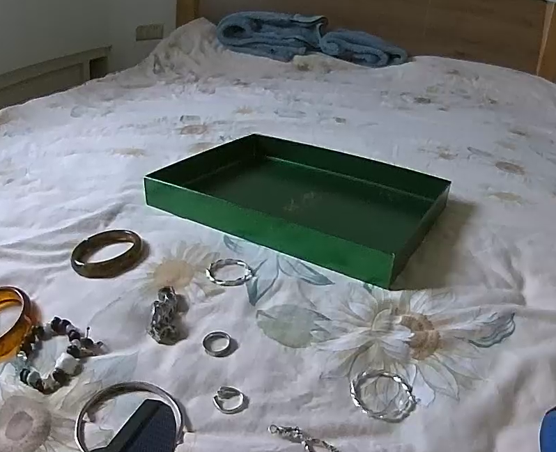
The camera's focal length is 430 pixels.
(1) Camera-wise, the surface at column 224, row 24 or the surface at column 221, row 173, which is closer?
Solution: the surface at column 221, row 173
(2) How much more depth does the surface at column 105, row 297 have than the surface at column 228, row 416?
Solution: 4.0 inches
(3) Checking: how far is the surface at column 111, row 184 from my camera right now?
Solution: 21.8 inches
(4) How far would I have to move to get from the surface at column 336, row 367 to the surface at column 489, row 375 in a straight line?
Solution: 4.2 inches
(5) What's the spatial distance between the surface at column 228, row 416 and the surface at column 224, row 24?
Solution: 64.5 inches
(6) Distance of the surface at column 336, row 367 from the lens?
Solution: 10.7 inches
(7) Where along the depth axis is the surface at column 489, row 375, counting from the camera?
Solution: 10.1 inches
